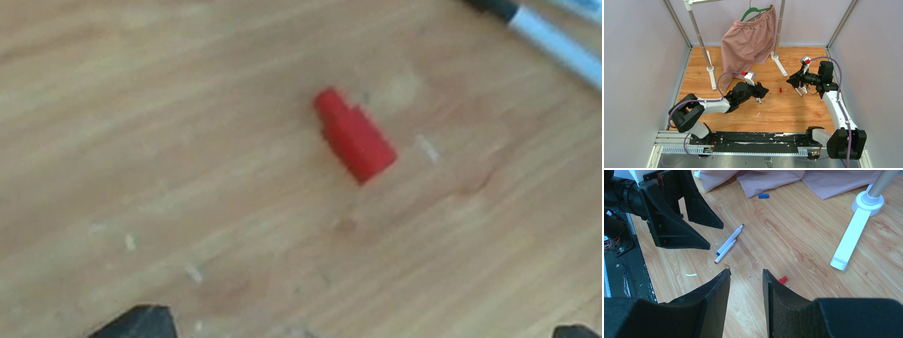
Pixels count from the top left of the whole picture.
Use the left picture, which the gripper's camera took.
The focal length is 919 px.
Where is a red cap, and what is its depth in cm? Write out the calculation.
Position in the image: (355, 133)
Endpoints: (319, 94), (380, 172)
Size in pixels = sqrt((380 - 319)^2 + (172 - 94)^2) = 99 px
Physical size ≈ 3.3 cm
Distance = focal length * physical size / size in pixels = 919 * 3.3 / 99 = 30.6 cm
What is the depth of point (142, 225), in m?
0.269
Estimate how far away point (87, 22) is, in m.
0.285
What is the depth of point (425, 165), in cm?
33.1
